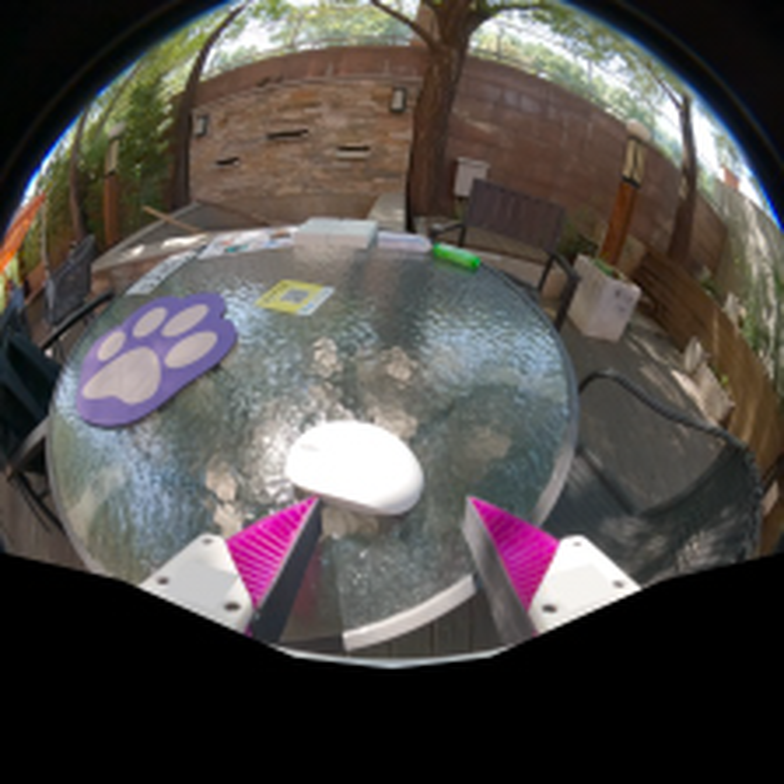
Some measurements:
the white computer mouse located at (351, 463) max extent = 9.1 centimetres.
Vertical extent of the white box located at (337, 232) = 2.8 centimetres.
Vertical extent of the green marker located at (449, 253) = 2.1 centimetres.
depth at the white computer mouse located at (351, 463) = 20.1 centimetres.
